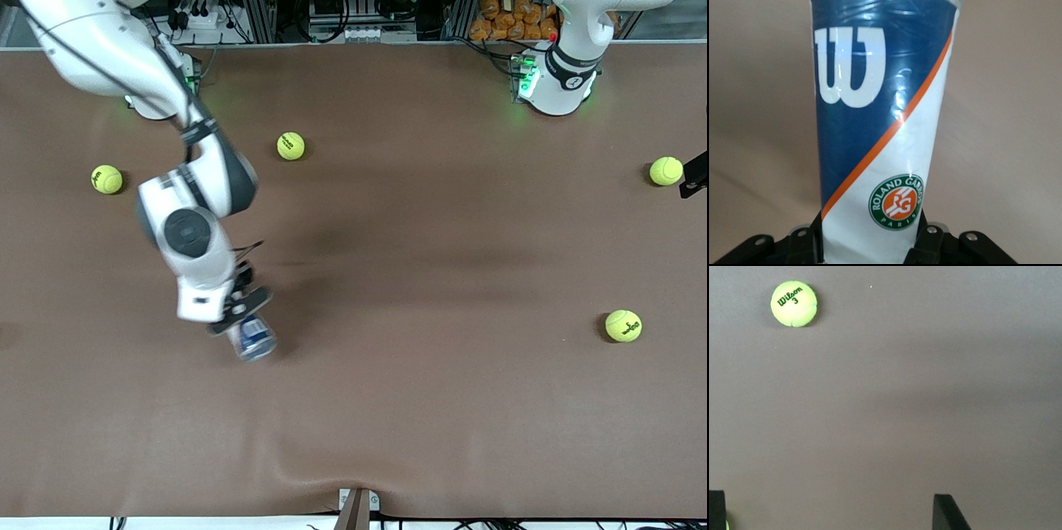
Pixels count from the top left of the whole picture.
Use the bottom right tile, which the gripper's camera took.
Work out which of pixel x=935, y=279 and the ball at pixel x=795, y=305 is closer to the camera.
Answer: the ball at pixel x=795, y=305
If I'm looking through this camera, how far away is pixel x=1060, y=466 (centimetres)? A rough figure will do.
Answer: approx. 67 centimetres
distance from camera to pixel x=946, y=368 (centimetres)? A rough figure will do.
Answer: approx. 60 centimetres
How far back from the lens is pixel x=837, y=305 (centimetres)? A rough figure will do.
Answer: approx. 56 centimetres
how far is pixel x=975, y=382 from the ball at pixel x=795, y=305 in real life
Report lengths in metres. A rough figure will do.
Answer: approx. 0.33 metres
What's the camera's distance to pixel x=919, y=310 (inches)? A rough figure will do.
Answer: approx. 23 inches
